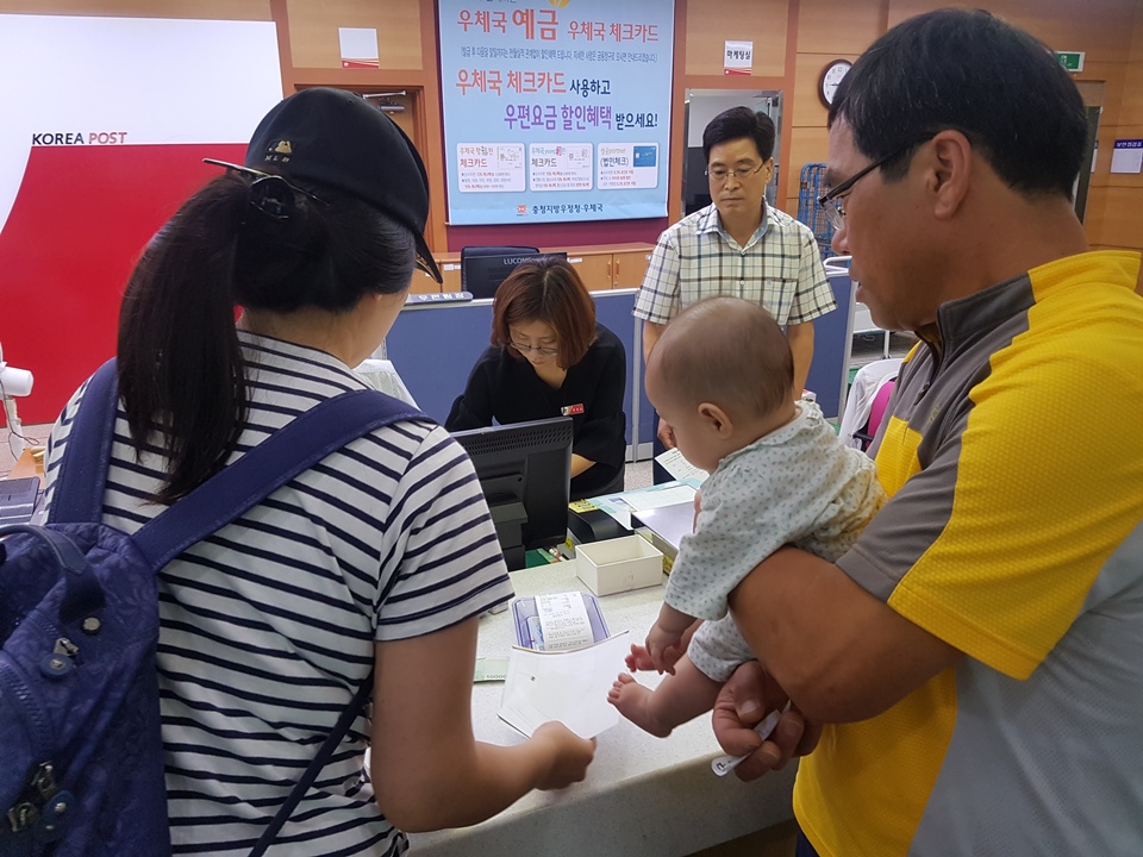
<question>I want to know how far the computer monitor at (524, 481) is from the camera. (Unit: m) Leave out the unit.</question>
<answer>1.73</answer>
<question>Quick check: how far is the black baseball cap at (345, 156) from the white paper at (563, 687)? (Unit: m) Leave out the unit.</question>
<answer>0.75</answer>
<question>From the camera, how far is the monitor stand? (Unit: m) Leave out the unit.</question>
<answer>1.73</answer>
<question>What distance is the white plastic box at (618, 564) from the camera at? (Unit: m) Leave out the unit.</question>
<answer>1.59</answer>
